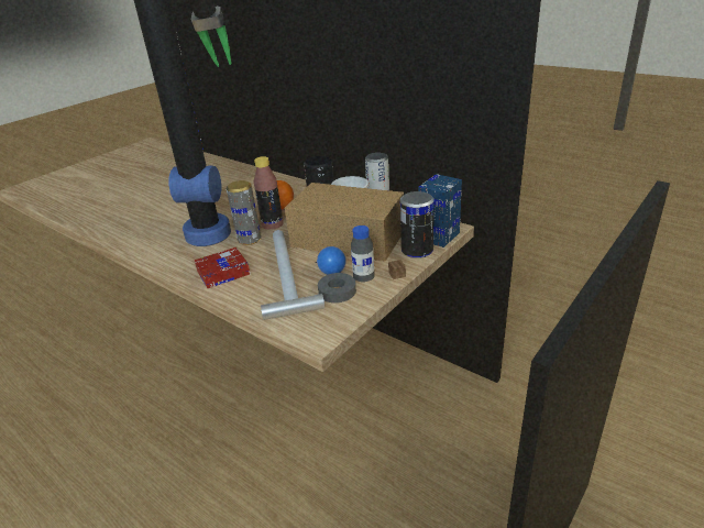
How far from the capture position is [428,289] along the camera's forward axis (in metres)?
1.649

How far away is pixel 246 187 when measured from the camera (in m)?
1.109

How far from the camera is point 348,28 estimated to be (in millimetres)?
1388

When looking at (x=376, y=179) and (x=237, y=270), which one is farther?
(x=376, y=179)

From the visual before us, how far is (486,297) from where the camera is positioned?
59.69 inches

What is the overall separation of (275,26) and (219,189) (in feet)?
2.111

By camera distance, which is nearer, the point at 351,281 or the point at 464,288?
the point at 351,281

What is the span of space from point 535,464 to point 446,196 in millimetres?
551

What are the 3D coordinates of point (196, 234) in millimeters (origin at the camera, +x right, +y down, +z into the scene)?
(-340, -64, 1164)

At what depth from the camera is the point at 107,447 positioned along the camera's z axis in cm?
155.4

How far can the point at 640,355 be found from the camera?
1.703m

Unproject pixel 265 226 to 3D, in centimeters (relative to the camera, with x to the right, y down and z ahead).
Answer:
(-19.9, -8.8, 122.5)

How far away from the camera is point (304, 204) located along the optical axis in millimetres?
1109

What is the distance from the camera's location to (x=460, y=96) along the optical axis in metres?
1.277

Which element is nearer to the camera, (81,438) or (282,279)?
(282,279)

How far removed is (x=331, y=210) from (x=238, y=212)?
0.206 m

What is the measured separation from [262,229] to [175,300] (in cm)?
107.6
